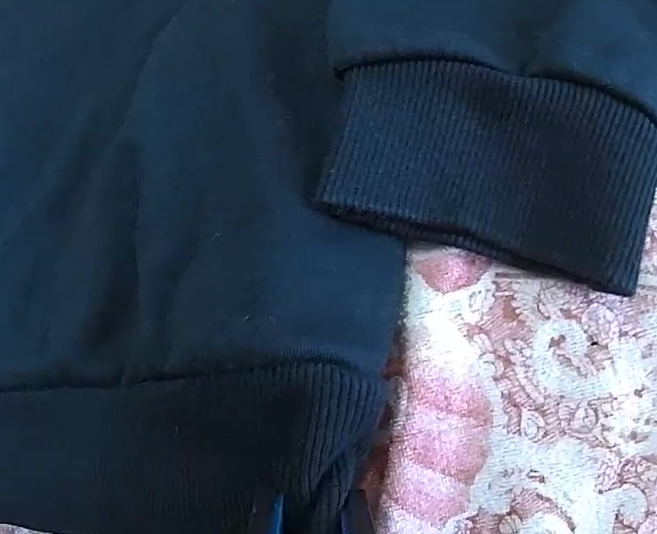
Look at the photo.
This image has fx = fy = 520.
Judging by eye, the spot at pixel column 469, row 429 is 10.6 cm from the camera.
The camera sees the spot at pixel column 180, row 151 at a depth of 14.6 cm.
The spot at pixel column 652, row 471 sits 9.2 cm from the camera.
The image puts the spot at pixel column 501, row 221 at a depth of 10.7 cm.
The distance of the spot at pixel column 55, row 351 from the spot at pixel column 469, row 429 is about 11.9 cm.
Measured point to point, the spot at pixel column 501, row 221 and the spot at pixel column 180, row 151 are 9.1 cm apart.
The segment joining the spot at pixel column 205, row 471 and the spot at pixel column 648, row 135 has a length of 13.0 cm.
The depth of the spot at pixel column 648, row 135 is 9.9 cm.
